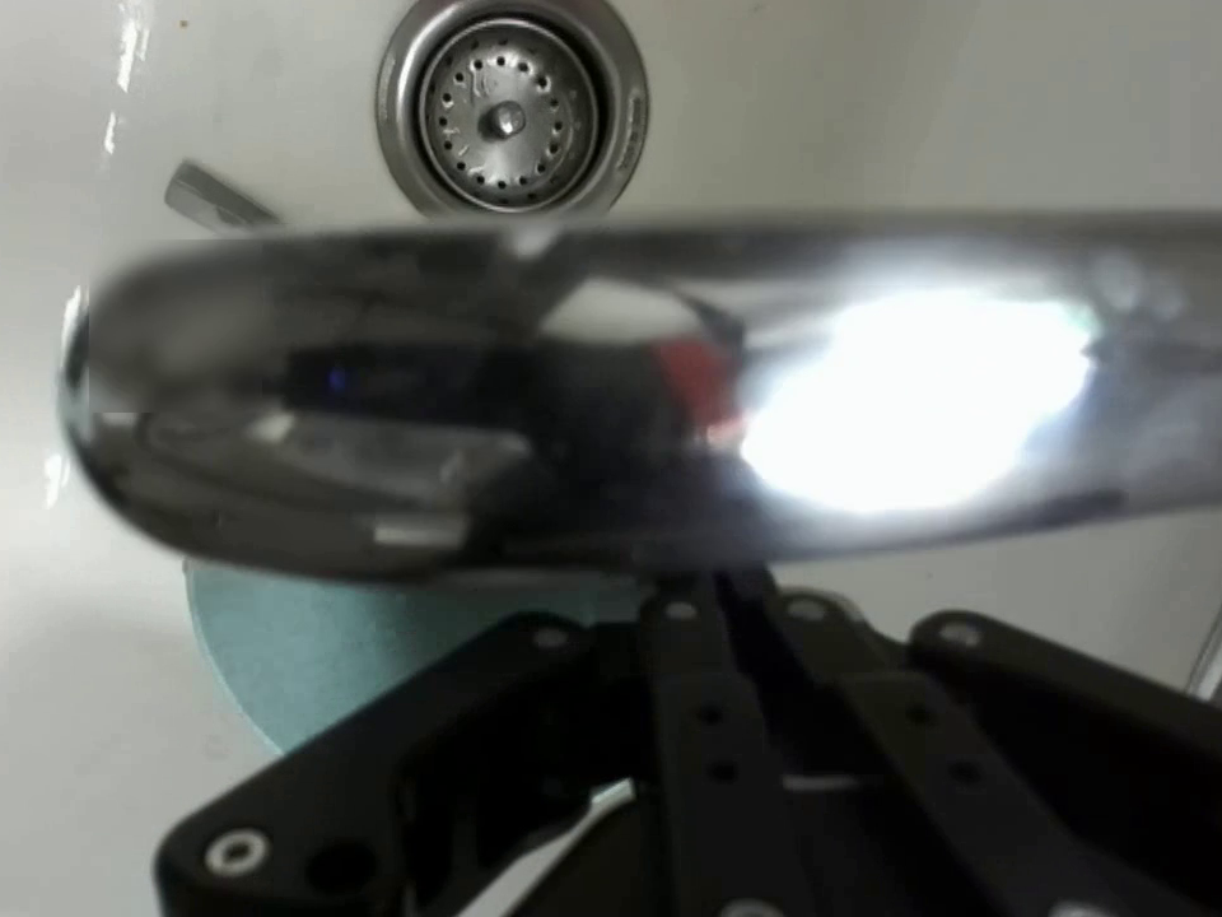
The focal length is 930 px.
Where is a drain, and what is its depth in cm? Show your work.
Pixel: (514, 84)
Opposite edges: (378, 106), (646, 106)
Size in the image = 646 - 378 = 268 px
Real size: about 11.5 cm
Depth = focal length * real size / size in the image = 930 * 11.5 / 268 = 39.9 cm
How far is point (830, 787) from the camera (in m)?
0.097
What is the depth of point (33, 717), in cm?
34.9
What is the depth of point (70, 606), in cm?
40.6
